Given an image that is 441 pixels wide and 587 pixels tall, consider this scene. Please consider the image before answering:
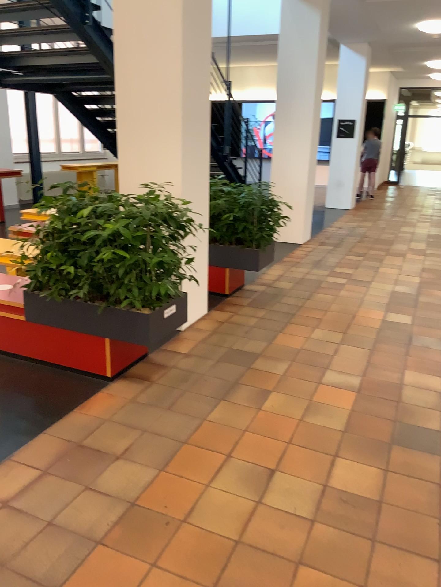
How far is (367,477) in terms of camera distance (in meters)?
2.39

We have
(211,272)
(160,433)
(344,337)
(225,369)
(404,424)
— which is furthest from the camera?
(211,272)

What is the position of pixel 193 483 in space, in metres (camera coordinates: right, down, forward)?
(-0.13, 0.93, 2.30)

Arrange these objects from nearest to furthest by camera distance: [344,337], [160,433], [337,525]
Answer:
[337,525] < [160,433] < [344,337]

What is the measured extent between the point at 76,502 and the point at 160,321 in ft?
4.10

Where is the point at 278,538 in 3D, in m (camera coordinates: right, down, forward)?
(0.24, 1.03, 2.00)

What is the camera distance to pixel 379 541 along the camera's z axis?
201cm

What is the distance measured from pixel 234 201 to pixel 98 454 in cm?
294

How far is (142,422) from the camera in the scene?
2.78 meters

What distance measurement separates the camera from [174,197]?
3611 mm

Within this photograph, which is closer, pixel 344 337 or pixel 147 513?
pixel 147 513

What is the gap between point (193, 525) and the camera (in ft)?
6.75

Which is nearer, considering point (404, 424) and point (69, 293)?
point (404, 424)

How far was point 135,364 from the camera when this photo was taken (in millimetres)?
3441

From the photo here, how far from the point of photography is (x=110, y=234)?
310 centimetres

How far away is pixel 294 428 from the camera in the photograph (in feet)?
9.07

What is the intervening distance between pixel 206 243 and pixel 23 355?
179cm

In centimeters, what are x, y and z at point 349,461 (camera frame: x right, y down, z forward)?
(66, 89, 251)

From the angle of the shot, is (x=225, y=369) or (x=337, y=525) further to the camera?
(x=225, y=369)

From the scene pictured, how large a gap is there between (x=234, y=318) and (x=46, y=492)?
2.42m

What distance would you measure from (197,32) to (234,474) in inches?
123

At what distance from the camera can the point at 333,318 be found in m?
4.43

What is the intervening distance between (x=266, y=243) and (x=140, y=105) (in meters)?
1.82
